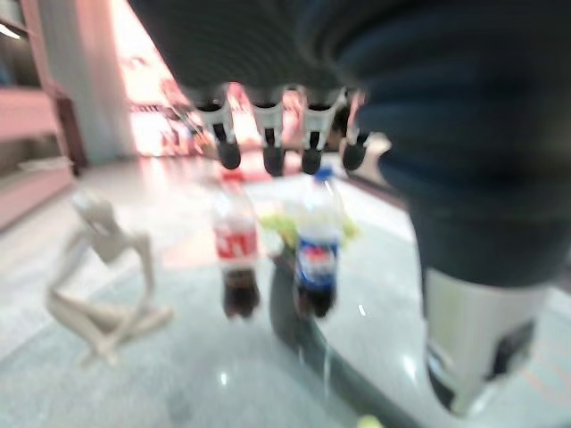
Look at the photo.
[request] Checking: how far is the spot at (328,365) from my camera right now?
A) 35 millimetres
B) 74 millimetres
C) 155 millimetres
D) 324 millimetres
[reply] D
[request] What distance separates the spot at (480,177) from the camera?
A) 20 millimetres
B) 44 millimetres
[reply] B
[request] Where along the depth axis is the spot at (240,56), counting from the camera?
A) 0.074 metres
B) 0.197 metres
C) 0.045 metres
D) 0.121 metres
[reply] A
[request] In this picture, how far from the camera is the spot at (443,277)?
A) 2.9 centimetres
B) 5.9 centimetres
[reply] B
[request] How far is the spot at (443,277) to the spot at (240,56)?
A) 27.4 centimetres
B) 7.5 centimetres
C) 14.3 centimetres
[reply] B
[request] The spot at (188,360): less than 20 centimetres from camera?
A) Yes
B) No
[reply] B
